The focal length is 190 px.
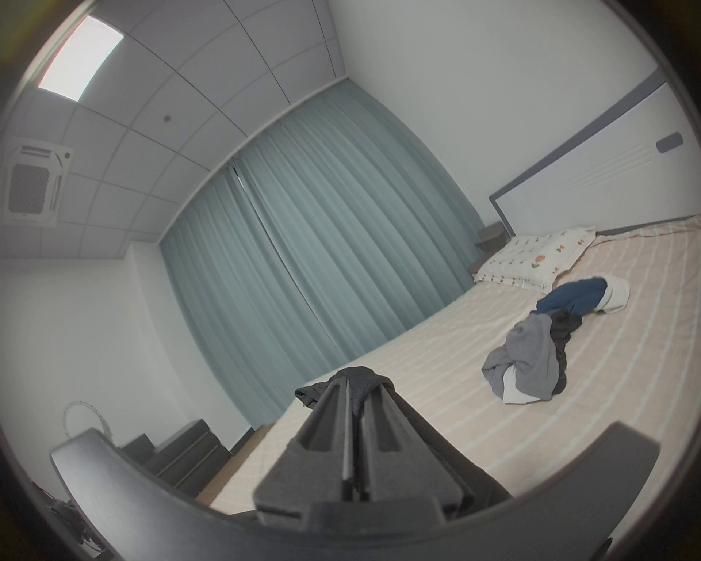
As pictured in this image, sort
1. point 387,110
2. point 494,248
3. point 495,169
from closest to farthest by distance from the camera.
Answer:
point 495,169 → point 494,248 → point 387,110

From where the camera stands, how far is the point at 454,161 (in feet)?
4.146

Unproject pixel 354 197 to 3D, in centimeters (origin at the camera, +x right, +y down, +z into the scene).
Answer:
(4.0, -73.0, 157.5)

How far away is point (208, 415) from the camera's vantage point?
5.021 feet

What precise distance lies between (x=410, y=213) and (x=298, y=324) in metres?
1.390

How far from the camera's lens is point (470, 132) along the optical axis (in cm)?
89.7

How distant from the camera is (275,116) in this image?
1620 mm

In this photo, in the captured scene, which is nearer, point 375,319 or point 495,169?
point 495,169

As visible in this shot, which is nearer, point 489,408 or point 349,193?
point 489,408

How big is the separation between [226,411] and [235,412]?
0.134 m

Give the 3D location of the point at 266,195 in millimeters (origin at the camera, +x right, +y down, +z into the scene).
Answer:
(-828, -852, 1695)

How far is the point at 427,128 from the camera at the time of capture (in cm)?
124.6

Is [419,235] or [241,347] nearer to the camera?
[419,235]

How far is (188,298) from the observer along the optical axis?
6.264ft

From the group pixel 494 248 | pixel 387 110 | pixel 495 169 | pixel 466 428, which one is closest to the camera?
pixel 466 428

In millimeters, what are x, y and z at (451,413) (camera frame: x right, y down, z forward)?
(279, 365, 416)

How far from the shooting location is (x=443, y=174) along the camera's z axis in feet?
4.776

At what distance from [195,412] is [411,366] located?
2288 mm

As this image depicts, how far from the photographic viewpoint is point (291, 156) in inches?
64.99

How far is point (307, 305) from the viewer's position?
1.661m

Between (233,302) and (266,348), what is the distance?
59.8cm

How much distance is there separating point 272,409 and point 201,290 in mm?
1593

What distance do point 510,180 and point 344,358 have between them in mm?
1848
